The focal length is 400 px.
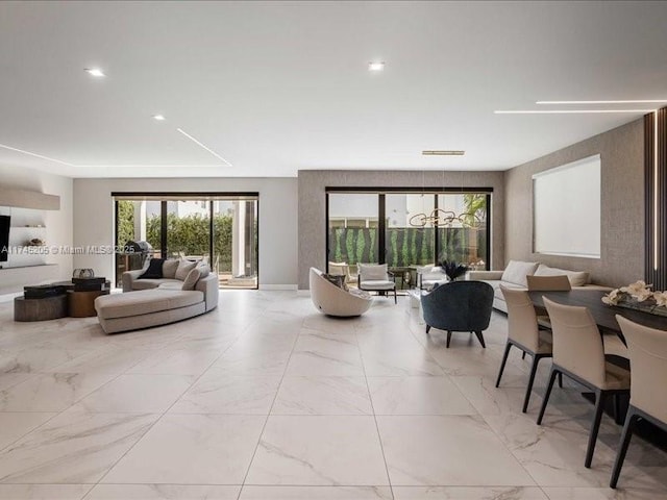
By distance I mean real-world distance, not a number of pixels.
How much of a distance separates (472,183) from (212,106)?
6247mm

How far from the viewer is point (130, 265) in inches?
402

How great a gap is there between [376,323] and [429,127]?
9.73ft

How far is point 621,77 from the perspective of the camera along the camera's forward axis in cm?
379

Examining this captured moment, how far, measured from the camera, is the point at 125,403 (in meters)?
3.08

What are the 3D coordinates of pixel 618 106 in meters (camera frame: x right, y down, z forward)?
(3.32, -1.67, 4.62)

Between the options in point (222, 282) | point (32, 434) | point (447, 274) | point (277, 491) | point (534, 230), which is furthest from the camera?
point (222, 282)

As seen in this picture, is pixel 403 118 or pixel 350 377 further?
pixel 403 118

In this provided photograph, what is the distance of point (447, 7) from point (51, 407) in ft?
13.4

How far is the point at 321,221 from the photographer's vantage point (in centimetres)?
888

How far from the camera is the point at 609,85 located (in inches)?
157

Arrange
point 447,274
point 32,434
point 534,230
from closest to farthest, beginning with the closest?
point 32,434, point 447,274, point 534,230

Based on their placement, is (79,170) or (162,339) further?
(79,170)

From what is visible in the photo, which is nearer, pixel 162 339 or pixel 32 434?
pixel 32 434

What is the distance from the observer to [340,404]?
3076 millimetres

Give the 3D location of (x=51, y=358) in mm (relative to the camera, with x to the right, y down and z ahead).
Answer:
(-3014, 1164, 4234)

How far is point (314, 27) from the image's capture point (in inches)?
116

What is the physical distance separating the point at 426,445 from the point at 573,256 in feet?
17.6

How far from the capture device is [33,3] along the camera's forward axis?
2.65m

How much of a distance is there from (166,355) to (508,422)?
11.3 ft

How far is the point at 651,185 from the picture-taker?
481cm

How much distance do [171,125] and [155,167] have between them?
3.34m

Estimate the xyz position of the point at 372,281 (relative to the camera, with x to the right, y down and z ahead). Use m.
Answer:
(0.79, 0.64, 8.00)
